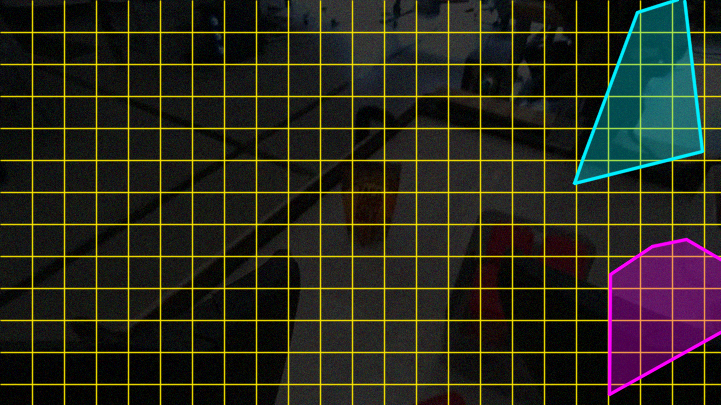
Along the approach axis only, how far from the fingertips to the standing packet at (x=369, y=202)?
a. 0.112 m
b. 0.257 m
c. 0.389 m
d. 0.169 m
c
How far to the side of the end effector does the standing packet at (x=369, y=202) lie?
0.004 m left
